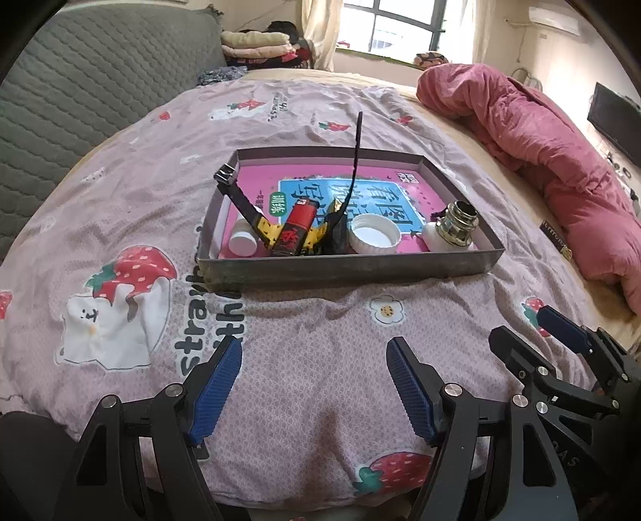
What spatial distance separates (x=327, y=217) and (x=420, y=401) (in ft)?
0.64

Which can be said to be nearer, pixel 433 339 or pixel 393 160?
pixel 433 339

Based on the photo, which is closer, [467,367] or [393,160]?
[467,367]

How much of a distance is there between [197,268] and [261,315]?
8.1 centimetres

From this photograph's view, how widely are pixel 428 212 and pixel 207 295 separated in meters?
0.28

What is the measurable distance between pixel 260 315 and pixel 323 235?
0.09m

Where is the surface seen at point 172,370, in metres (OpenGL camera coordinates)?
(-0.106, -0.070, -0.150)

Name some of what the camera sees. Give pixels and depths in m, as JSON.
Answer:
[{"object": "red lighter", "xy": [296, 226], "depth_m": 0.210}, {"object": "shallow grey cardboard tray", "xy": [348, 268], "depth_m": 0.201}, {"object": "white ribbed plastic cap", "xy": [373, 233], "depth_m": 0.243}, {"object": "pink strawberry-print bedspread", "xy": [301, 348], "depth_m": 0.182}, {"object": "small white cylindrical bottle", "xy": [242, 242], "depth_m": 0.209}]

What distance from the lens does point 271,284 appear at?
0.676 feet

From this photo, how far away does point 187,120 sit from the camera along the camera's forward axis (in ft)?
1.54

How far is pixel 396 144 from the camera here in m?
0.45

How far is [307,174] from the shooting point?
1.092 ft

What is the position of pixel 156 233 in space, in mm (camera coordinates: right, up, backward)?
(-183, 48, -239)

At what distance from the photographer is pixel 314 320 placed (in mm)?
199

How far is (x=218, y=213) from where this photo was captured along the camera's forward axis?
0.24m

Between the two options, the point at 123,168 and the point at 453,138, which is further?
the point at 453,138

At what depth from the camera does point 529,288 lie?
0.748 feet

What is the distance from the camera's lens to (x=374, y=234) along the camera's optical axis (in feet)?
0.79
